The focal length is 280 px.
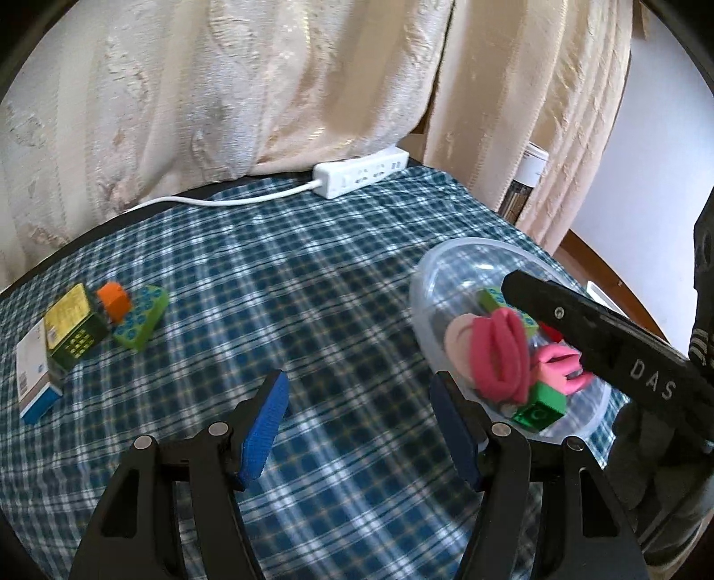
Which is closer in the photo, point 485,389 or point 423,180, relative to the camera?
point 485,389

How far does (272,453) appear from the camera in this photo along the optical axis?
14.8 cm

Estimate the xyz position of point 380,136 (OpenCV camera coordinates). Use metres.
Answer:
(0.029, -0.216, 0.310)

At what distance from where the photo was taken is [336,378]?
0.189 meters

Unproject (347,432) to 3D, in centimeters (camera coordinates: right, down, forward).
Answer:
(-0.6, 8.5, 16.5)

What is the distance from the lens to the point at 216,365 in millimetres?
181

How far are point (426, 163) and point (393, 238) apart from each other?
0.314m

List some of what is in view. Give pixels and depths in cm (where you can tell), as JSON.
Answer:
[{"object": "white power strip", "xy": [362, 174], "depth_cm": 36.7}, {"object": "yellow-green box", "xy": [74, 328]}, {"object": "white-blue box", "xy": [36, 379]}, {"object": "green dotted brick", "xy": [141, 317], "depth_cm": 17.9}, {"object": "bowl", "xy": [429, 277], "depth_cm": 22.3}, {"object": "orange block", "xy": [115, 301]}]

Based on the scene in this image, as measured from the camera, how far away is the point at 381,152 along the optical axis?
0.386 m

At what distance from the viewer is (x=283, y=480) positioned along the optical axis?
0.138 m

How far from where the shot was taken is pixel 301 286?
24.3 centimetres

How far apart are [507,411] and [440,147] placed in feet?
1.770

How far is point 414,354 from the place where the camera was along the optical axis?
0.210 metres

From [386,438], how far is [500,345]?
0.102 meters

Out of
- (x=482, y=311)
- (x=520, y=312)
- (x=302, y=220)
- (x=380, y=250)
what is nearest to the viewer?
(x=520, y=312)

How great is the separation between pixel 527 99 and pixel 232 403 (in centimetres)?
63.2

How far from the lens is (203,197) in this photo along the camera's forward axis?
324mm

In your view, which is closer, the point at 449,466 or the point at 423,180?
the point at 449,466
